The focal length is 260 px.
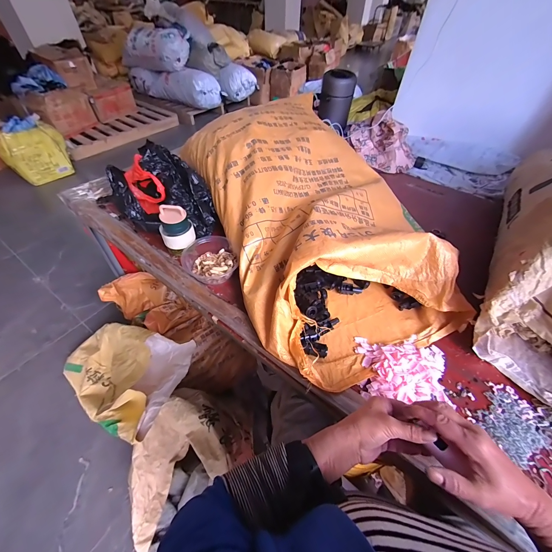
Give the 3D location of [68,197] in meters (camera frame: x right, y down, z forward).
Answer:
(-0.648, -0.245, 0.800)

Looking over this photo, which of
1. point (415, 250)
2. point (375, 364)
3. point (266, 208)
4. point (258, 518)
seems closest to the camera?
point (258, 518)

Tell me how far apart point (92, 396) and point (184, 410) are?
45.8cm

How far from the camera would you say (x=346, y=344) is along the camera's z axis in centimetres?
52.5

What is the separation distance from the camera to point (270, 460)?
305 millimetres

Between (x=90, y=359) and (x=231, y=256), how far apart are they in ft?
2.795

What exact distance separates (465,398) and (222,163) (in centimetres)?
73.3

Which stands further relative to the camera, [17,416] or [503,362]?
[17,416]

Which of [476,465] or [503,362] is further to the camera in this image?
[503,362]

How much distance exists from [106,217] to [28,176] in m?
2.023

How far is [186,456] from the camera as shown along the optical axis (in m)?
0.779

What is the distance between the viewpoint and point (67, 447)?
36.02 inches

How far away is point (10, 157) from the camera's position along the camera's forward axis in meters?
1.875

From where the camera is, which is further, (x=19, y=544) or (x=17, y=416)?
(x=17, y=416)

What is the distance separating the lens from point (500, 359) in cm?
49.3

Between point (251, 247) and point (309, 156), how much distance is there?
367mm

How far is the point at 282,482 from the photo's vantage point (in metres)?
0.284

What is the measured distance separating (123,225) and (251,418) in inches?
30.89

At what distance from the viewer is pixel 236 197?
0.647m

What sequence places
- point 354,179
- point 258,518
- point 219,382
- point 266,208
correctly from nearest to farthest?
point 258,518 < point 266,208 < point 354,179 < point 219,382

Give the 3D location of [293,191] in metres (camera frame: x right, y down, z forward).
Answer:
(0.048, -0.234, 0.707)

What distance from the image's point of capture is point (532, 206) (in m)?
0.567

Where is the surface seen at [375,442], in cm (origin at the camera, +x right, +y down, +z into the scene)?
(12.2, 20.3, 31.3)
